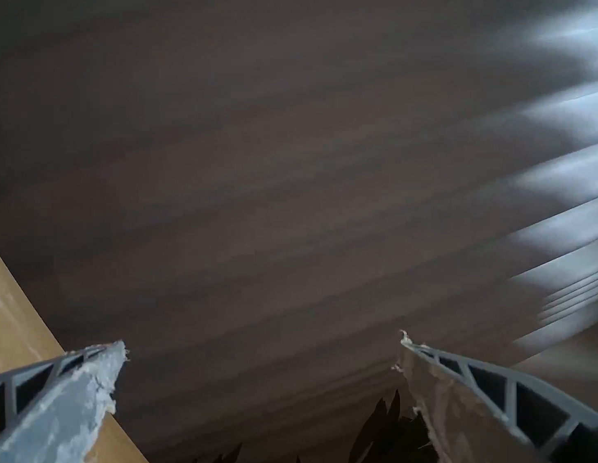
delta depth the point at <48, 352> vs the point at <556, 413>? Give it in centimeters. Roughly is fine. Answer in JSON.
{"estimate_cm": 32}
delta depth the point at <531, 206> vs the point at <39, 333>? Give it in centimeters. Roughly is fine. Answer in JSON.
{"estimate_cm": 95}
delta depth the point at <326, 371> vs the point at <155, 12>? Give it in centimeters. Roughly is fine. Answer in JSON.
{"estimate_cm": 63}
